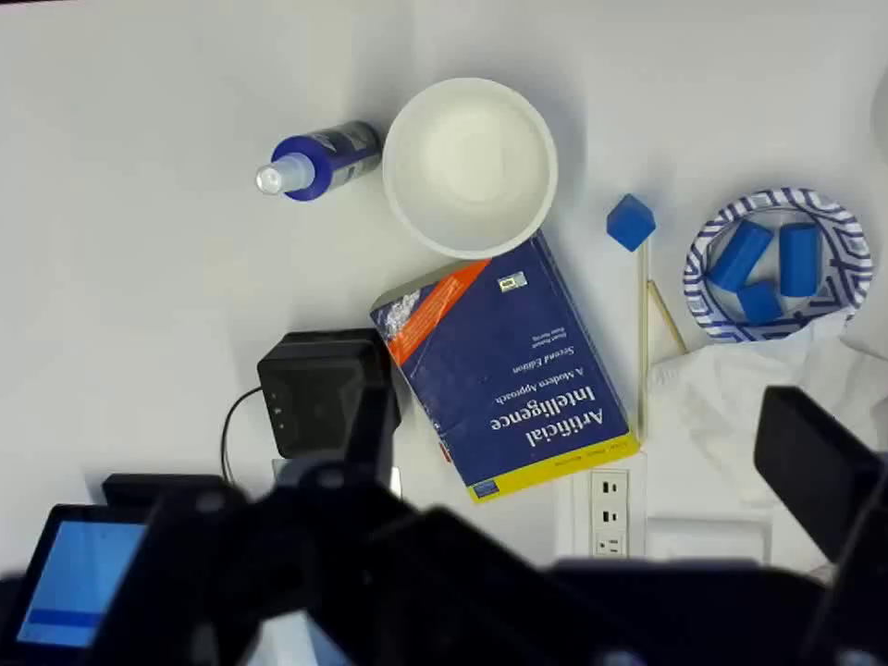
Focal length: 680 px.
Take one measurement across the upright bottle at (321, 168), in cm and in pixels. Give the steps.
Physical size ~ 4.5 cm
Edge pixels: (305, 134), (331, 187)
Size in the image = sqrt((331 - 305)**2 + (187 - 134)**2) = 59 px
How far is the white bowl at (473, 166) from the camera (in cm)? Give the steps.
Physical size ~ 16.1 cm
Edge pixels: (404, 106), (537, 230)
Size in the image = sqrt((537 - 404)**2 + (230 - 106)**2) = 182 px
Depth = focal length * physical size / size in the image = 680 * 16.1 / 182 = 60.2 cm
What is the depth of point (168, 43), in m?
0.663
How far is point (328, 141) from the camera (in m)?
0.562
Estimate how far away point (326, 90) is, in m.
0.652
